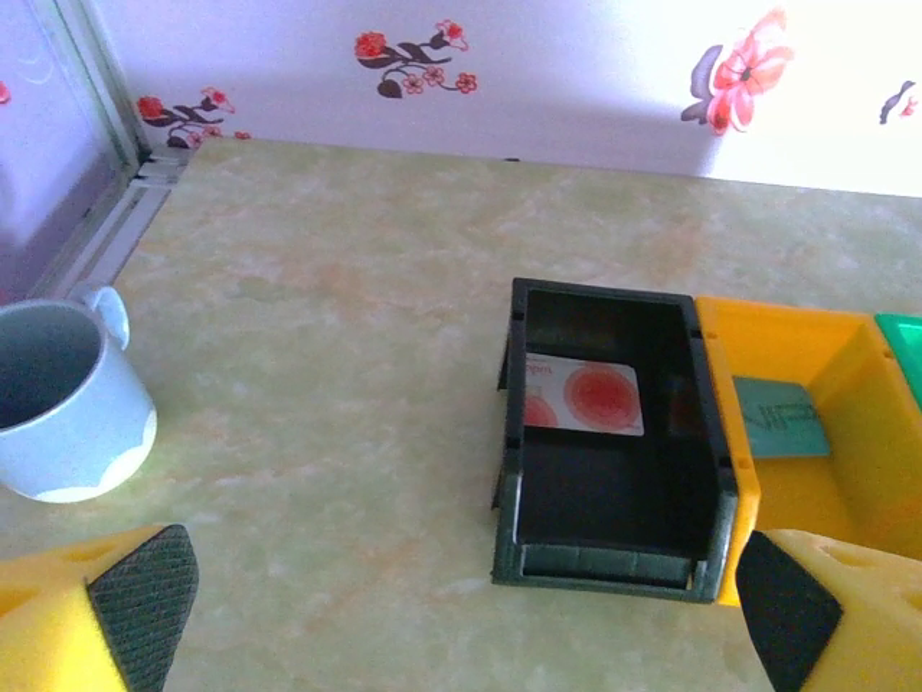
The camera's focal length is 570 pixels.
Which word, right or left, makes 'the pale blue mug is not to the ___ of the gripper' true from the camera's view? right
If you had to nudge the pale blue mug into the gripper's reach, which direction, right or left, in the camera frame would you nudge it? right
